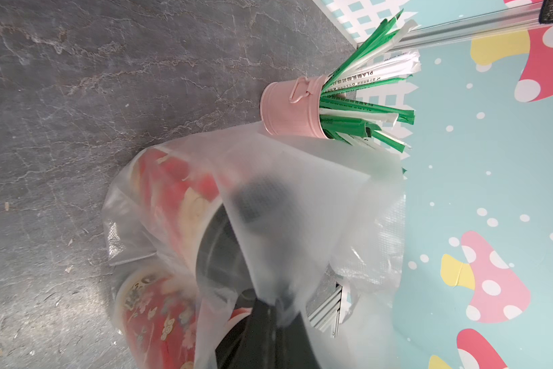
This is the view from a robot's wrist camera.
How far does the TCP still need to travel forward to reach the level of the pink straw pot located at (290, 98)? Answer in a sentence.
Only counting the approach direction, the pink straw pot located at (290, 98) is forward of the fingertip plane by 284 millimeters.
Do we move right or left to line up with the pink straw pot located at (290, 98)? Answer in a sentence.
For alignment with the pink straw pot located at (290, 98), the direction of travel is right.
